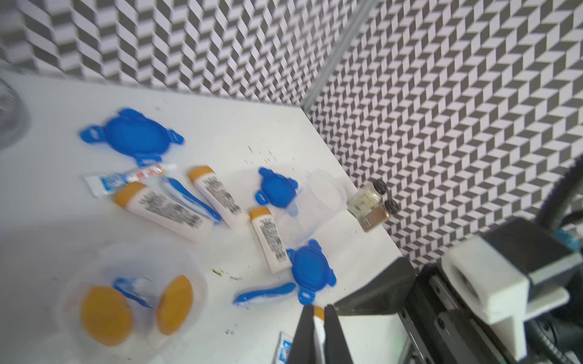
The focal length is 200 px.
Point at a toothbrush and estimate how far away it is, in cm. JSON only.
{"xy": [173, 187], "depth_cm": 32.8}
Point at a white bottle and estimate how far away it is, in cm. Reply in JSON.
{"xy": [203, 177], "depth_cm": 35.6}
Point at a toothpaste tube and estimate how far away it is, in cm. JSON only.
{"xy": [104, 183], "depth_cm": 28.2}
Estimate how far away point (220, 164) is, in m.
0.420
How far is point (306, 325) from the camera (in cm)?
7.7
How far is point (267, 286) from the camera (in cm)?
34.4
